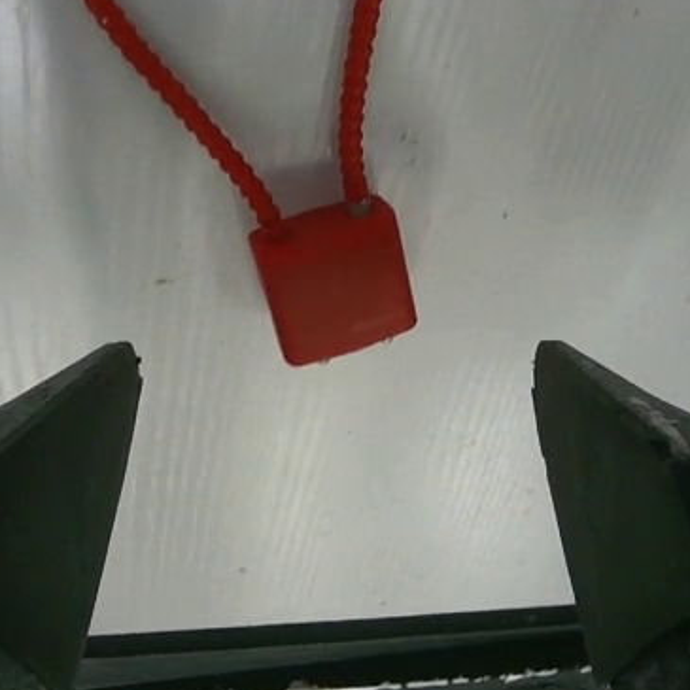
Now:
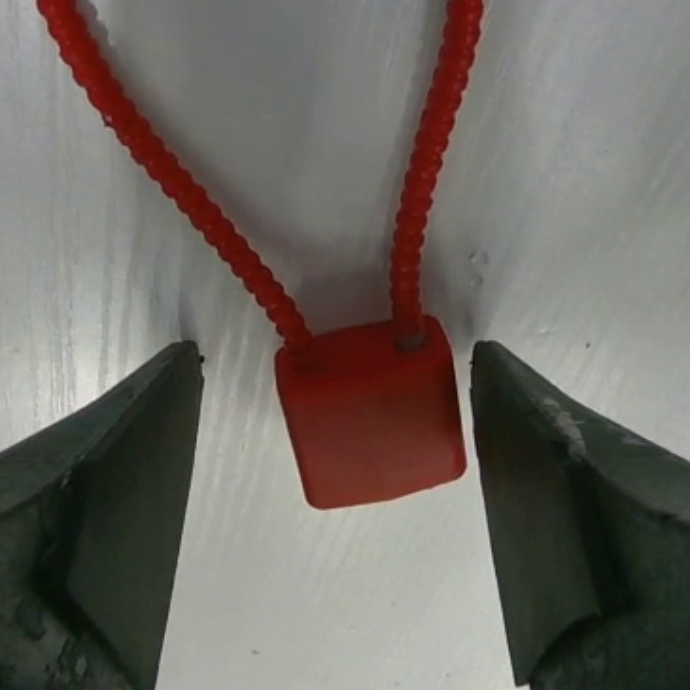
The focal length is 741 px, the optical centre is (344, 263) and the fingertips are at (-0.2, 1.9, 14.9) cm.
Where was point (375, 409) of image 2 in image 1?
[339, 266]
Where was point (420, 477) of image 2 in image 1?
[381, 328]
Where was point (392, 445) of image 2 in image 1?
[355, 301]
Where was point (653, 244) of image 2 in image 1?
[544, 120]
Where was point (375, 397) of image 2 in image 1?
[338, 255]
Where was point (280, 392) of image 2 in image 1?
[258, 263]
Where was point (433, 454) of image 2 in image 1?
[390, 307]
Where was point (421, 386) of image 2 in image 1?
[376, 248]
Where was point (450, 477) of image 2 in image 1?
[405, 327]
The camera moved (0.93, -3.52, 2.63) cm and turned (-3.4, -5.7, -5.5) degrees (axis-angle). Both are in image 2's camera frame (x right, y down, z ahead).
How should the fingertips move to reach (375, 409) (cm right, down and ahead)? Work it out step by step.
Same point in image 1: (339, 266)
Lens distortion: small
With the camera's turn undone = (339, 266) rotated by (3.4, 5.7, 5.5) degrees = (415, 225)
Parallax in y = 225 - 409 = -184 px
Pixels from centre = 225 - 263 = -38 px
Depth = (focal length × move down - pixels from centre × move ahead) / parallax = (741 × (-3.52) - (-38) × 2.63) / (-184) = (-2608.32 - (-99.94)) / (-184) = -2508.38 / (-184) = 13.6 cm
Right of the camera = (x - centre x) × depth / focal length = (375 - 344) × 13.6 / 741 = 0.6 cm
Down from the camera = (y - centre y) × depth / focal length = (409 - 263) × 13.6 / 741 = 2.7 cm
From the fingertips = (right, down, depth) - fingertips = (0.6, 2.7, 13.6) - (-0.2, 1.9, 14.9) = (0.8, 0.8, -1.3) cm
Would closing now pinch that exact spot? yes
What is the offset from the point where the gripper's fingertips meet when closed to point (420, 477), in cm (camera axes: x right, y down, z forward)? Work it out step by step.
Same point in image 1: (381, 328)
Lens distortion: small
With the camera's turn undone = (381, 328) rotated by (3.4, 5.7, 5.5) degrees = (451, 291)
Parallax in y = 291 - 477 = -186 px
Pixels from centre = 291 - 263 = 28 px
Depth = (focal length × move down - pixels from centre × move ahead) / parallax = (741 × (-3.52) - 28 × 2.63) / (-186) = (-2608.32 - 73.64) / (-186) = -2681.96 / (-186) = 14.4 cm
Right of the camera = (x - centre x) × depth / focal length = (420 - 344) × 14.4 / 741 = 1.5 cm
Down from the camera = (y - centre y) × depth / focal length = (477 - 263) × 14.4 / 741 = 4.2 cm
From the fingertips = (right, down, depth) - fingertips = (1.5, 4.2, 14.4) - (-0.2, 1.9, 14.9) = (1.7, 2.3, -0.5) cm
Would closing now pinch that exact spot? maybe
